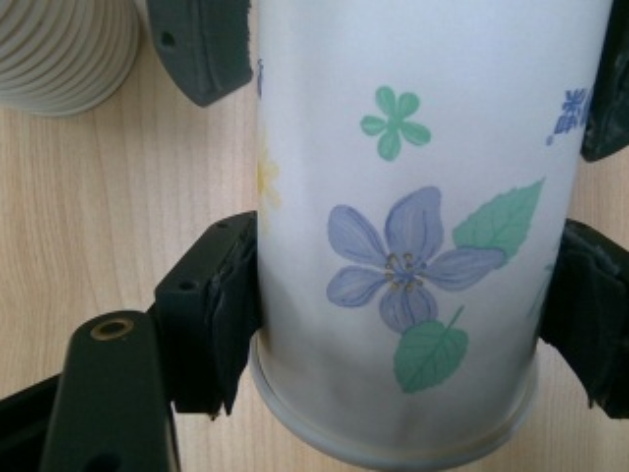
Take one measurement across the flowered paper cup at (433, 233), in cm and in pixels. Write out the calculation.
Real size ~ 5.3 cm
Endpoints: (261, 229), (560, 236)
Apparent size = sqrt((560 - 261)**2 + (236 - 229)**2) = 299 px
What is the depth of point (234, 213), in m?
0.18
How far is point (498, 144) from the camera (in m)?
0.06
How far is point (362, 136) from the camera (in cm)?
6.1
